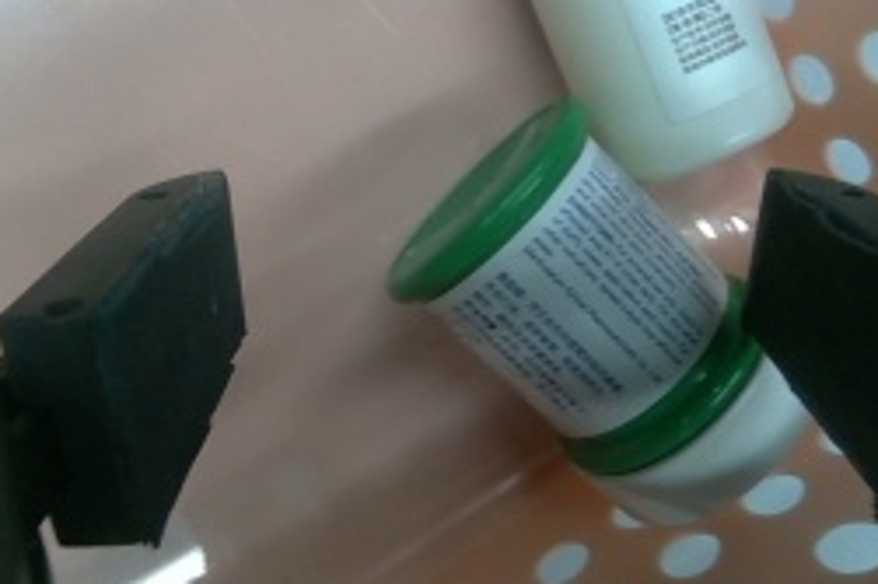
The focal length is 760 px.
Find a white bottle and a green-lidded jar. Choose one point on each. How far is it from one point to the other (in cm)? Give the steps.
White bottle: at (648, 8), depth ≈ 10.6 cm
Green-lidded jar: at (578, 305), depth ≈ 9.9 cm
Difference across the image ≈ 4.3 cm
Depth difference = 10.6 − 9.9 = 0.7 cm
Distance = √(difference across the image² + depth difference²) = √(4.3² + 0.7²) = 4.4 cm
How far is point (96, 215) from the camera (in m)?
0.120
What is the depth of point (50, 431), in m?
0.068
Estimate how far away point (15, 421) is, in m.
0.067
